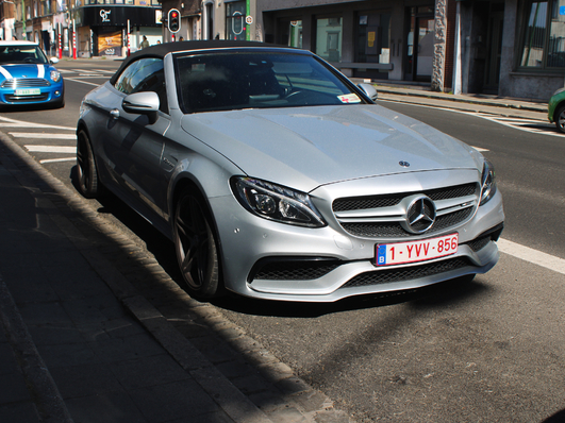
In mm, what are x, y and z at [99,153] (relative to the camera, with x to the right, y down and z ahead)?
(-1664, -527, 6121)

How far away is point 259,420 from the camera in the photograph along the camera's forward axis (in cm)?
276

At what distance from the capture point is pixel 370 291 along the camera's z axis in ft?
11.9

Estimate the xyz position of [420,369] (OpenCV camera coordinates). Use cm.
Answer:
(67, 76, 328)

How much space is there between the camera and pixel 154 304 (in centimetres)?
412

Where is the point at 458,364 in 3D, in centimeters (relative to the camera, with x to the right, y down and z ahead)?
(86, 74, 333)

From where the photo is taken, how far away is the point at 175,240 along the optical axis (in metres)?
4.33

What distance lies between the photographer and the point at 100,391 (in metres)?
2.97

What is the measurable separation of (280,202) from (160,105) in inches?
66.2

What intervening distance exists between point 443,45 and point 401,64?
11.6 ft

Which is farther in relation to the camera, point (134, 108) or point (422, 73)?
point (422, 73)

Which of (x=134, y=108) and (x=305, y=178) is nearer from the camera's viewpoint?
(x=305, y=178)

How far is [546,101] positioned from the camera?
20.0 meters

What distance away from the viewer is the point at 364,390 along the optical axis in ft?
10.1

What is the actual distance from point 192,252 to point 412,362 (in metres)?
1.50

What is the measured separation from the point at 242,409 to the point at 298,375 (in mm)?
466

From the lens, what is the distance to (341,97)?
5.21m

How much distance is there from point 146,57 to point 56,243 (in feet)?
5.58

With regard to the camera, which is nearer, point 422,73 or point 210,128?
point 210,128

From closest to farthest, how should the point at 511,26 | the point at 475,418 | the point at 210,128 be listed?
the point at 475,418 < the point at 210,128 < the point at 511,26

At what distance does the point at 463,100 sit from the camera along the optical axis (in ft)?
66.5

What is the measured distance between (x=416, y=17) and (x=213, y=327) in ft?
79.1

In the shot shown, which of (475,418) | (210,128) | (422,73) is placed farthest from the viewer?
(422,73)
